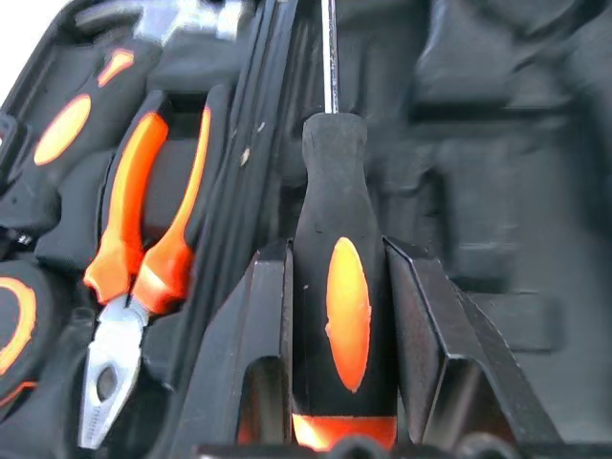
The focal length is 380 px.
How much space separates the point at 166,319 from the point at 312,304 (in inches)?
3.09

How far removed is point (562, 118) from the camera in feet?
0.484

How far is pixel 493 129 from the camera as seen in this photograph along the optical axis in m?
0.153

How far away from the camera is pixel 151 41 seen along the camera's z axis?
0.662 ft

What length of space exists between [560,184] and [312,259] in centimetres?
11.4

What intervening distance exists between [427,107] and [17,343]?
0.608 feet

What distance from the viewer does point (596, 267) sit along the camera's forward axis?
0.128 meters

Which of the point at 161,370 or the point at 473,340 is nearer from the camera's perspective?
the point at 473,340

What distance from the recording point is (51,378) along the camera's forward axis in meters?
0.139

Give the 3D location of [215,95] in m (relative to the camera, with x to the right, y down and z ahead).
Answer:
(-0.041, -0.062, 0.170)

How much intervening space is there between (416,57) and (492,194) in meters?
0.071

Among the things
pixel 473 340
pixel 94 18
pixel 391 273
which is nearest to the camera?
pixel 473 340

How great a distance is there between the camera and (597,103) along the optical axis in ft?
0.441

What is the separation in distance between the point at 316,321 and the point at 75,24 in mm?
250

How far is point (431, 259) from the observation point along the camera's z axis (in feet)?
0.253

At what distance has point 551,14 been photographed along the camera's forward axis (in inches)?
6.15

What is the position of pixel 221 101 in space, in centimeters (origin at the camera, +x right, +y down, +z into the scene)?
(-3.8, -5.8, 16.7)

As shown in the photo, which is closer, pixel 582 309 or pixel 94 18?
pixel 582 309

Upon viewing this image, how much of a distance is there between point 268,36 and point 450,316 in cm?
15.9

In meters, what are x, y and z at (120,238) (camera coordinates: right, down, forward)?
(-0.074, 0.003, 0.150)

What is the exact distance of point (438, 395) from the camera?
6.1 centimetres

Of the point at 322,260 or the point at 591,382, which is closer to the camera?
the point at 322,260

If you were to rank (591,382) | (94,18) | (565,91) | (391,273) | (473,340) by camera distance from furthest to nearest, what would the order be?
(94,18), (565,91), (591,382), (391,273), (473,340)
